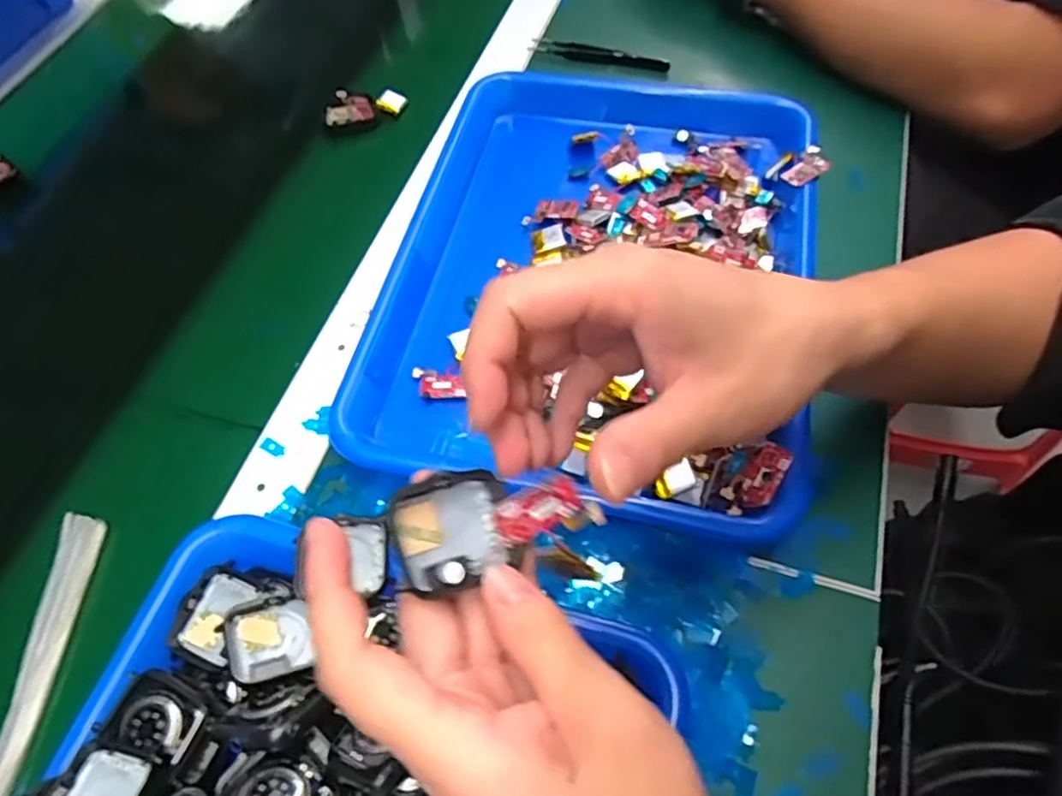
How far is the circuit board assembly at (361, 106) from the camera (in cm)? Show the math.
Endpoints: (325, 109), (406, 107)
Actual size ~ 6.5 cm
Size in pixels = sqrt((406 - 325)**2 + (109 - 107)**2) = 81 px
Focal length ~ 660 px
Depth = focal length * actual size / size in pixels = 660 * 6.5 / 81 = 53.0 cm
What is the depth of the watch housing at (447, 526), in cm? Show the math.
Endpoints: (447, 471), (447, 593)
Actual size ~ 4.1 cm
Size in pixels = 593 - 471 = 122 px
Depth = focal length * actual size / size in pixels = 660 * 4.1 / 122 = 22.2 cm
